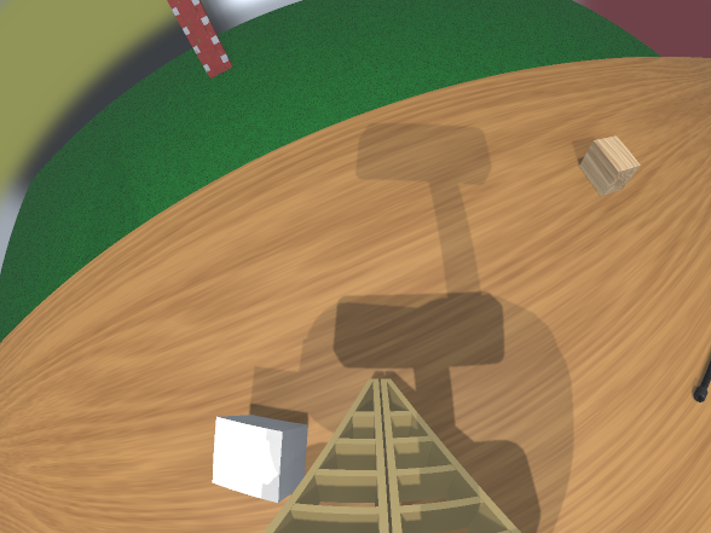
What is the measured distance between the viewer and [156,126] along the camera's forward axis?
2075mm

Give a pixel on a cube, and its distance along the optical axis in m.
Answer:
[259,456], 0.094 m

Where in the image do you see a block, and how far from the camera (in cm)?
[608, 164], 12.4 cm

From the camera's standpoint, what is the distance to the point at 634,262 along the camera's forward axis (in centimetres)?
12.1

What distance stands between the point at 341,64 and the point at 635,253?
2.295 metres

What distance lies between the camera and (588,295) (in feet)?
0.399

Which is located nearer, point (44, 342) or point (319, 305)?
point (319, 305)

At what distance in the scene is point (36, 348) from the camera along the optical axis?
174 mm

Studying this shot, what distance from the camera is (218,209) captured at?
18.5 cm

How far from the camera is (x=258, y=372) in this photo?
0.449ft

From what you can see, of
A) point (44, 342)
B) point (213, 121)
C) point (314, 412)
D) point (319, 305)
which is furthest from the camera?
point (213, 121)

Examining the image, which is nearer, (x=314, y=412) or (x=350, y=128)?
(x=314, y=412)

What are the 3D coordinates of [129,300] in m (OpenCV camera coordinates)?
(-0.158, 0.025, 0.170)

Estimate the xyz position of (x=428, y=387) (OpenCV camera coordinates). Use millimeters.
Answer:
(32, 53, 122)

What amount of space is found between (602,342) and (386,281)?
117 millimetres

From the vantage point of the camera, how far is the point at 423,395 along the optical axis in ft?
0.396

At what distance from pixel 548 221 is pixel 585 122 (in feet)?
0.373

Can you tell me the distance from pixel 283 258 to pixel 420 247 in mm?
72

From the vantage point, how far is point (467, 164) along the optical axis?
0.165 meters
